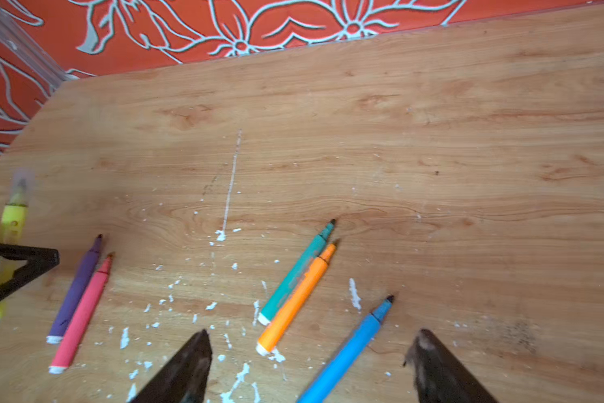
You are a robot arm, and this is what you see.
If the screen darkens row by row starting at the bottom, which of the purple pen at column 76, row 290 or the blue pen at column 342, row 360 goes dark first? The blue pen
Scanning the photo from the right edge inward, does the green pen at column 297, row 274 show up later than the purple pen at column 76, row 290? No
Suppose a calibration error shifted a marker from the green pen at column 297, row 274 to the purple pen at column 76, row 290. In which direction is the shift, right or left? Left
